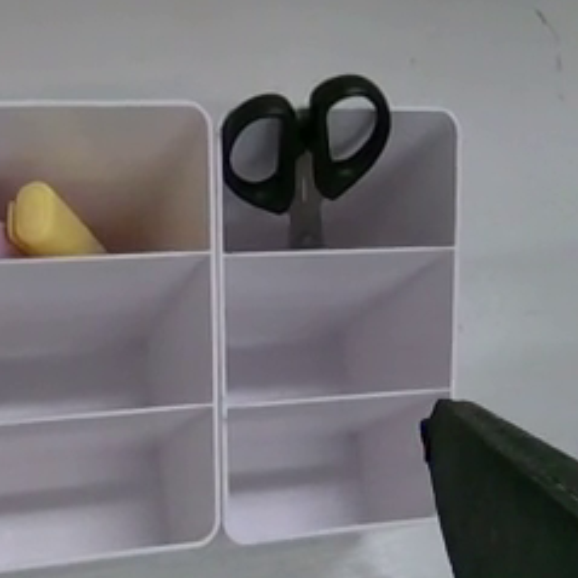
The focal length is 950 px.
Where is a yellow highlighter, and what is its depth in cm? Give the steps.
Location: (42, 223)
Opposite edges: (28, 255), (71, 212)
Apparent size = sqrt((71 - 28)^2 + (255 - 212)^2) = 61 px
Actual size: about 2.2 cm
Depth = focal length * actual size / apparent size = 950 * 2.2 / 61 = 34.3 cm
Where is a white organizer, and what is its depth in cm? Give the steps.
Location: (218, 327)
Opposite edges: (192, 104), (206, 540)
Apparent size = sqrt((206 - 192)^2 + (540 - 104)^2) = 436 px
Actual size: about 15.8 cm
Depth = focal length * actual size / apparent size = 950 * 15.8 / 436 = 34.4 cm
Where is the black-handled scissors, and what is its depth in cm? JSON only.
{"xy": [310, 175], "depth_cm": 36.1}
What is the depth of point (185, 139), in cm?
33.9
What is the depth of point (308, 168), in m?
0.356
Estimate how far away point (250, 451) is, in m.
0.420
